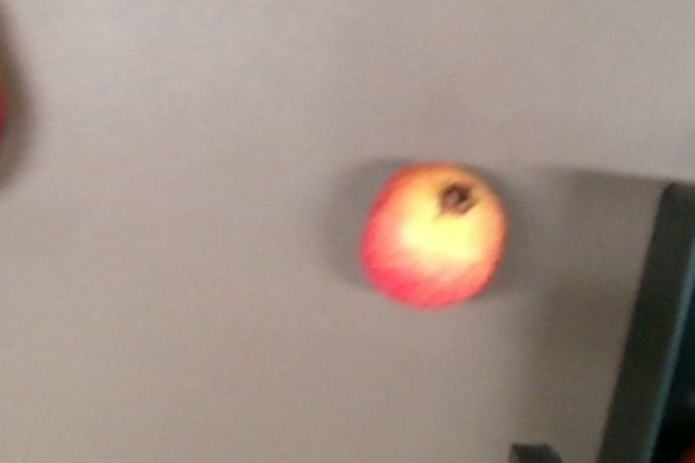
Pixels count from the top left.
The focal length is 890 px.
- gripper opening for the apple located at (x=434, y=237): 6.9 centimeters
